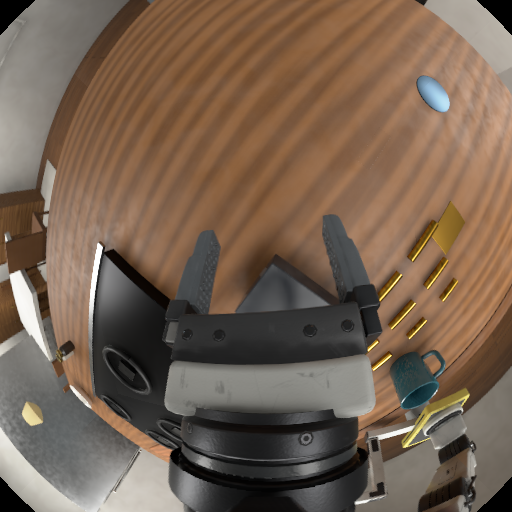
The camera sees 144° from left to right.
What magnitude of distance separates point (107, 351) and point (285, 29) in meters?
0.883

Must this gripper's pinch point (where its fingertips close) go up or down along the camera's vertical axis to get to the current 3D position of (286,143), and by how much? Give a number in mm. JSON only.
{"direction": "up", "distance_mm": 153}

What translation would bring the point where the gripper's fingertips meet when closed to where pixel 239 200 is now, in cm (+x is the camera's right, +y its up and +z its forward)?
(-3.4, 7.1, 18.0)

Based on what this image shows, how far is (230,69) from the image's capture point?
0.246m

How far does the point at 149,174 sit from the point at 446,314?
0.664m

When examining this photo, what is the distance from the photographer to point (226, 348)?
0.064 metres

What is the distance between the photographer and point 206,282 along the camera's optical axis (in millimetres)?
109

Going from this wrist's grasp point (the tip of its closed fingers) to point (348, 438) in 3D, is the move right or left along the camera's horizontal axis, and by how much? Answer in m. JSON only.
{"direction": "right", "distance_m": 0.017}

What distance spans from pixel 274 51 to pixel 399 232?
0.375 meters

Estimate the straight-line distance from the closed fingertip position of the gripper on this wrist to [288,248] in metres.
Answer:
0.191

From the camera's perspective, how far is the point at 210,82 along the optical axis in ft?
0.847

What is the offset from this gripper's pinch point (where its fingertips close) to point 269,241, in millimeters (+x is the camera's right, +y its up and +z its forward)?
(13, 7, 188)

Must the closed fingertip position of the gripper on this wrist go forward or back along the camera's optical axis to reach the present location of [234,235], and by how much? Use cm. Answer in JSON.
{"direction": "forward", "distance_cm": 19.7}

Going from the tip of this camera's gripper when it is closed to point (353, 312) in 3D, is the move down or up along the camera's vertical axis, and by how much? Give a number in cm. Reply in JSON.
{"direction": "down", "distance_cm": 3.5}

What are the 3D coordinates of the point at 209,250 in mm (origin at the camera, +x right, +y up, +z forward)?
(-27, 3, 117)

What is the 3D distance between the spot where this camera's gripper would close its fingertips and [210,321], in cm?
7.4

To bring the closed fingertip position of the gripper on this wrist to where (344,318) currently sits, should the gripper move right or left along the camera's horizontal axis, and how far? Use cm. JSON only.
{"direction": "right", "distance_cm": 2.2}

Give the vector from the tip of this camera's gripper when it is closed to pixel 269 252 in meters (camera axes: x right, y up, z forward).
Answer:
(0.013, -0.010, 0.193)

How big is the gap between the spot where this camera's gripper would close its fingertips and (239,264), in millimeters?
214

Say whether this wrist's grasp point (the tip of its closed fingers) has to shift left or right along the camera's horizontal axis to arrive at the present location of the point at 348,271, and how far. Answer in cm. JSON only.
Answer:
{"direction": "right", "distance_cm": 3.4}
